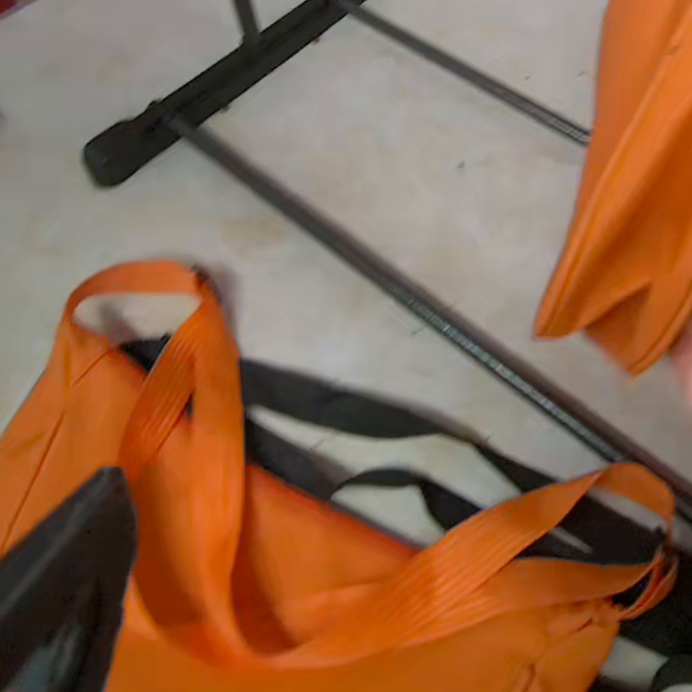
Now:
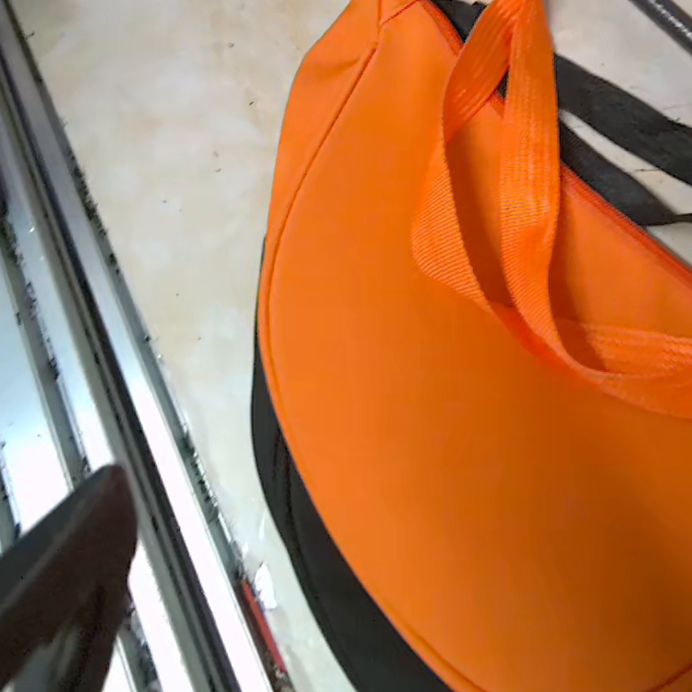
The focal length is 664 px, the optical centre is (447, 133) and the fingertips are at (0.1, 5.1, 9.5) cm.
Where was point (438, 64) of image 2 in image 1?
[122, 410]
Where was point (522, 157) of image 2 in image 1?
[210, 470]
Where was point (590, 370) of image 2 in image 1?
[272, 654]
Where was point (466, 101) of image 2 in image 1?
[150, 436]
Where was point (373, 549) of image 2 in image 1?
out of view
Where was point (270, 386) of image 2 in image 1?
out of view
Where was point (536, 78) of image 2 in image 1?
[220, 389]
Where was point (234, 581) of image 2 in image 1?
out of view
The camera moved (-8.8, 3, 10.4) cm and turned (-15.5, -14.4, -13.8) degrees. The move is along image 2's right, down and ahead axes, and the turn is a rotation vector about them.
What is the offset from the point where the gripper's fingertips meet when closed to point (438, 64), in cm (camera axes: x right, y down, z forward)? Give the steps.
In image 1: (122, 410)
Lens distortion: small
With the camera's turn undone = (122, 410) rotated by (15.5, 14.4, 13.8) degrees = (293, 149)
Disparity in x = 293 - 438 = -145 px
Pixels from centre = 293 - 447 = -154 px
Depth = (focal length * move right - pixels from centre * move ahead) / disparity = (664 * (-8.8) - (-154) * 10.4) / (-145) = (-5843.2 - (-1601.6)) / (-145) = -4241.6 / (-145) = 29.3 cm
Right of the camera ~ -0.4 cm
Down from the camera ~ -2.8 cm
From the fingertips = (right, down, depth) - fingertips = (-0.4, -2.8, 29.3) - (0.1, 5.1, 9.5) = (-0.5, -7.9, 19.8) cm
Between the fingers? no
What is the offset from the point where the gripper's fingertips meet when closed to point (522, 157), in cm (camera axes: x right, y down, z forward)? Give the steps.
In image 1: (210, 470)
Lens distortion: small
With the camera's turn undone = (210, 470) rotated by (15.5, 14.4, 13.8) degrees = (354, 218)
Disparity in x = 354 - 522 = -168 px
Pixels from centre = 354 - 447 = -93 px
Depth = (focal length * move right - pixels from centre * move ahead) / disparity = (664 * (-8.8) - (-93) * 10.4) / (-168) = (-5843.2 - (-967.2)) / (-168) = -4876 / (-168) = 29.0 cm
Right of the camera = (x - centre x) * depth / focal length = (522 - 447) * 29.0 / 664 = 3.3 cm
Down from the camera = (y - centre y) * depth / focal length = (157 - 133) * 29.0 / 664 = 1.0 cm
From the fingertips = (right, down, depth) - fingertips = (3.3, 1.0, 29.0) - (0.1, 5.1, 9.5) = (3.2, -4.1, 19.5) cm
Between the fingers? no
